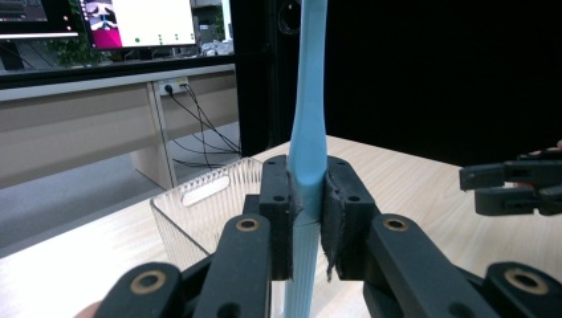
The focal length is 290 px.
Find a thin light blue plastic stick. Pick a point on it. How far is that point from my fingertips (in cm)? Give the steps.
Where the fingertips would meet: pixel (305, 178), depth ≈ 11.4 cm
Thin light blue plastic stick: pixel (306, 150), depth ≈ 8.8 cm
Forward = object depth − fingertip depth = 8.8 − 11.4 = -2.6 cm
Right of the fingertips ≈ -0.2 cm
Down from the fingertips ≈ -1.0 cm
Distance = √(forward² + right² + down²) = √((-2.6)² + (-0.2)² + (-1.0)²) = 2.8 cm
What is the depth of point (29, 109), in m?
1.15
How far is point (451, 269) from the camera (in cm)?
5.6
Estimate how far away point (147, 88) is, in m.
1.44
